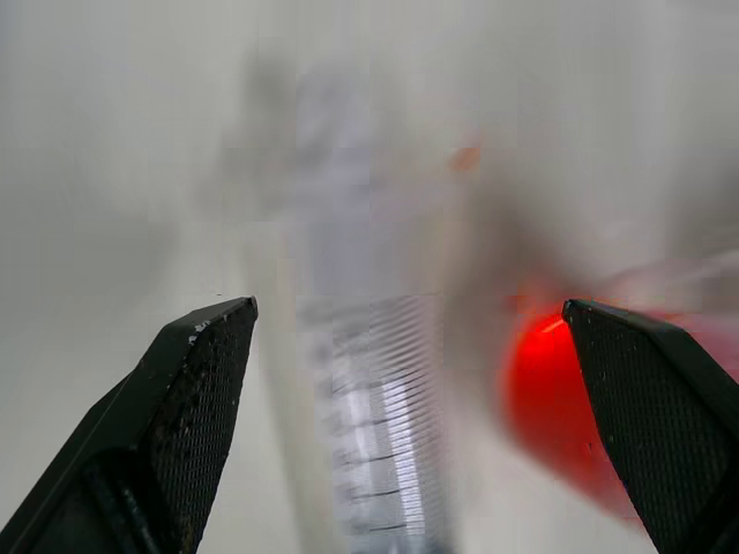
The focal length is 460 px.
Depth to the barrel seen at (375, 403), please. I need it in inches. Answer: 6.5 in
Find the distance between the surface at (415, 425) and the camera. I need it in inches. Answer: 6.7 in
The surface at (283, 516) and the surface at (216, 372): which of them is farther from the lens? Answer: the surface at (283, 516)
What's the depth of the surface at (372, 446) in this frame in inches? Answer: 6.5 in
